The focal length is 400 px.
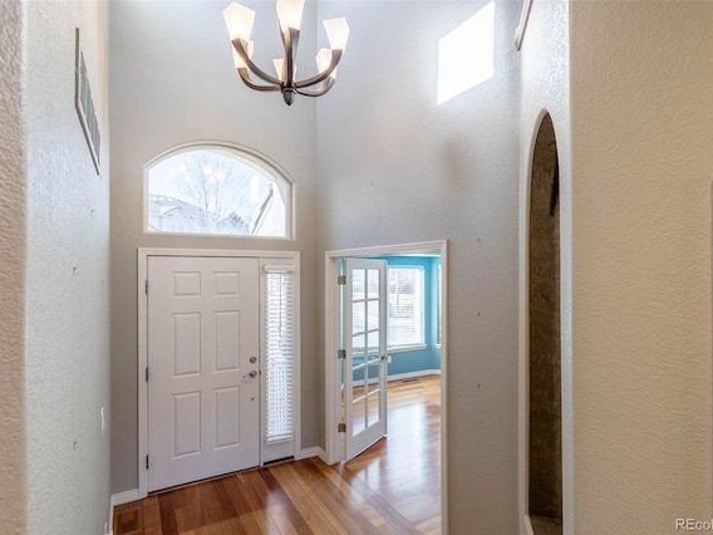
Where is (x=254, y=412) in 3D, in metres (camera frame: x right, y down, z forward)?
(-0.96, 1.36, 3.73)

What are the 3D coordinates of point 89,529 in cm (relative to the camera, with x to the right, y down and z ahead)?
(-93, 91, 138)

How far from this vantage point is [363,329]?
161 inches

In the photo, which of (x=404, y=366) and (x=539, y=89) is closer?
(x=539, y=89)

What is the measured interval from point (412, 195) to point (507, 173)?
0.81 m

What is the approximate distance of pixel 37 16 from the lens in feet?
1.89

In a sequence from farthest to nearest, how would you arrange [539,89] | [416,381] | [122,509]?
[416,381], [122,509], [539,89]

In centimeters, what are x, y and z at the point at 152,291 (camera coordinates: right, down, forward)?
(-170, 20, 330)

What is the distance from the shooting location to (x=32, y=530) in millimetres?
513

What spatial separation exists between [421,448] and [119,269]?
3291 millimetres

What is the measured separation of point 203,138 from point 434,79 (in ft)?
6.80

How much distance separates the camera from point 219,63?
11.7 feet

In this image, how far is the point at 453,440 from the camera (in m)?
2.47

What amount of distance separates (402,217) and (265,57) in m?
2.18

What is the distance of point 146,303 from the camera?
3.27m

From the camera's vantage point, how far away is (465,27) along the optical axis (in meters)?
2.40

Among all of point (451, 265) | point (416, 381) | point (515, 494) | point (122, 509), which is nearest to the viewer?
point (515, 494)

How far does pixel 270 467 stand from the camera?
12.2 feet

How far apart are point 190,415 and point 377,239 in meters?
2.23

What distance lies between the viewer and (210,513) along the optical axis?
9.95 ft

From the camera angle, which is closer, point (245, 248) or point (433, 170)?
point (433, 170)

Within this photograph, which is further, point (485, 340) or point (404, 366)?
point (404, 366)

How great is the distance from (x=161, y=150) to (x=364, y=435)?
129 inches
